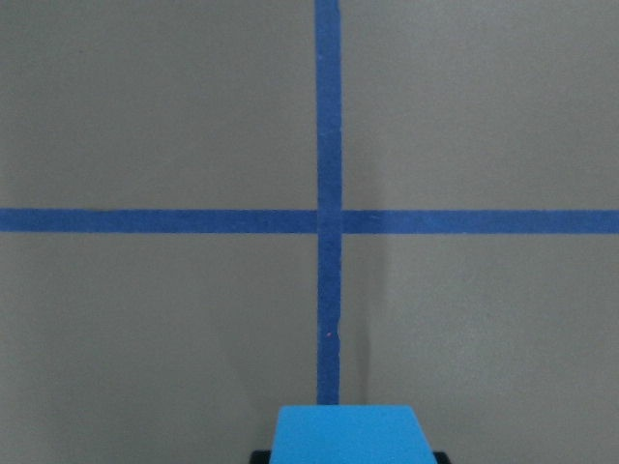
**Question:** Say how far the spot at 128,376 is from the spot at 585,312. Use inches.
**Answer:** I get 8.0 in.

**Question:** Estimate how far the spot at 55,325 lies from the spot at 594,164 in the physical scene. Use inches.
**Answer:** About 9.4 in apart.

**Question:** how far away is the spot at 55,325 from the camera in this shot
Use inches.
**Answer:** It's roughly 7.7 in from the lens.

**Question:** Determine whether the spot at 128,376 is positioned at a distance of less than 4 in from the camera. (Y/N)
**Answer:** N.

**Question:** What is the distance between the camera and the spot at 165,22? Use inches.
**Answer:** I'd say 6.9 in.

